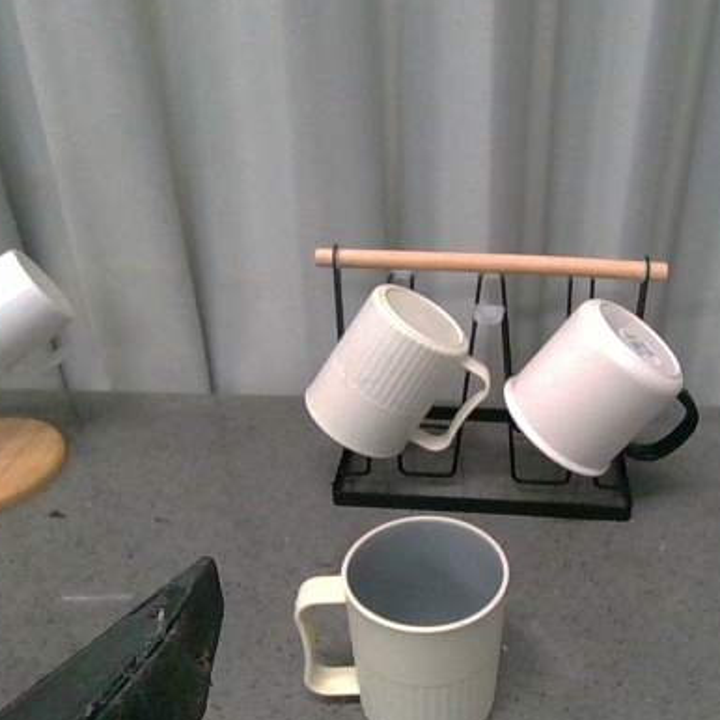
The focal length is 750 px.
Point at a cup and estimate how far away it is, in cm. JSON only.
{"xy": [422, 581], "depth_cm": 42.7}
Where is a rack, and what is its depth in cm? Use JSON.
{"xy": [493, 472], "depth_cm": 60.4}
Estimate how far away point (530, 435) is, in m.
0.494
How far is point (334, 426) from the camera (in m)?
0.509
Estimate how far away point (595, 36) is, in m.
0.572
